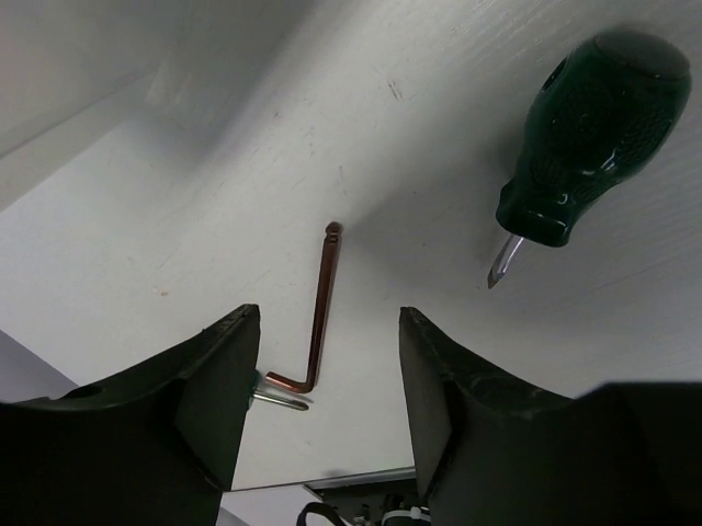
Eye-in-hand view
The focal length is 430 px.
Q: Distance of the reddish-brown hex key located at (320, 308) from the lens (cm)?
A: 22.9 centimetres.
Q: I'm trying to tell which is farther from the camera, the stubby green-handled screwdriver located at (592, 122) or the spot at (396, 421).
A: That would be the spot at (396, 421).
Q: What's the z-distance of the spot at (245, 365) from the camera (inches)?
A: I'd estimate 5.2 inches.
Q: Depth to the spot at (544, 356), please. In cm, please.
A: I'd estimate 20.0 centimetres.
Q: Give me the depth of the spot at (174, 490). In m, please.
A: About 0.080 metres from the camera.
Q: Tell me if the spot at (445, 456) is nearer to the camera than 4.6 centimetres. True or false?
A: false
